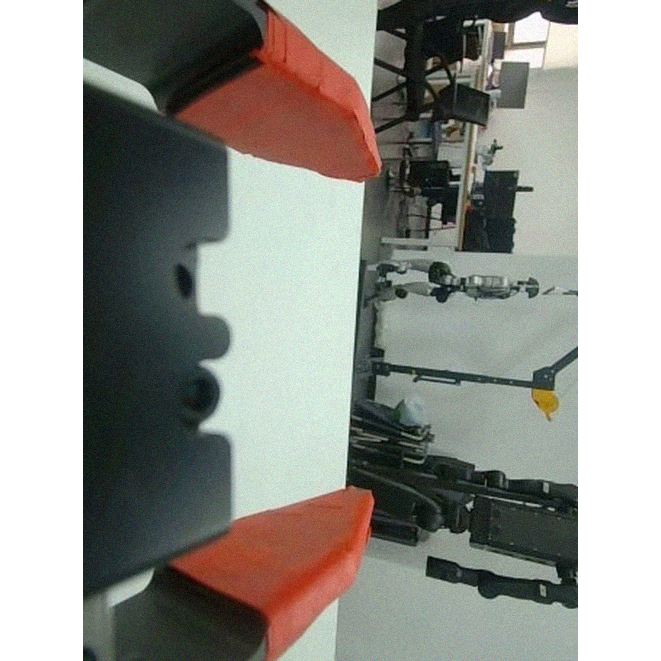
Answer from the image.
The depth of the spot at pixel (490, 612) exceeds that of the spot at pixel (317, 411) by 1715 mm.
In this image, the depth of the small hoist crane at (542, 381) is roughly 2627 mm.
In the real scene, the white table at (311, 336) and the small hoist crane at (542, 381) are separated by 2498 mm, point to point.
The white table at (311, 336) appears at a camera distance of 508 mm.
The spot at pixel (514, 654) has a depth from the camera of 2215 mm.
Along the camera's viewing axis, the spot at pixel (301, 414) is 503 mm out.
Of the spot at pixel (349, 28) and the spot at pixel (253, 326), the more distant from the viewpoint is the spot at pixel (349, 28).
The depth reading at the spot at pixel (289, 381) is 459 mm.
